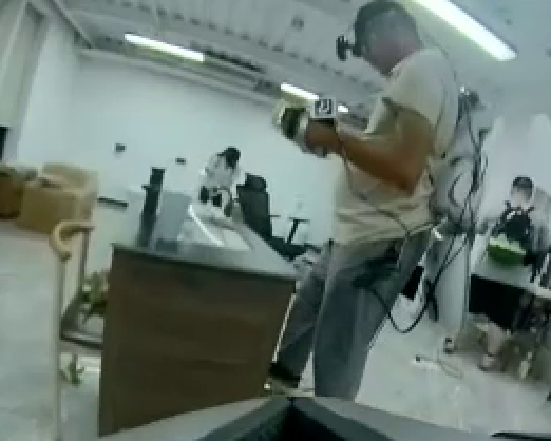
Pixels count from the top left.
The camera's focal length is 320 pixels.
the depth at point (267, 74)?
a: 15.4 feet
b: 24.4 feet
a: 15.4 feet
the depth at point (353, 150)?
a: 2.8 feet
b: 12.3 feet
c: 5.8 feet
a: 2.8 feet
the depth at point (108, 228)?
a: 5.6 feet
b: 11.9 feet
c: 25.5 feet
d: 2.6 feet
b: 11.9 feet
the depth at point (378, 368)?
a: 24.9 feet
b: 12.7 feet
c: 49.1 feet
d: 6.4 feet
d: 6.4 feet
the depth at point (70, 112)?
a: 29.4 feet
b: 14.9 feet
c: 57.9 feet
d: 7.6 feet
b: 14.9 feet
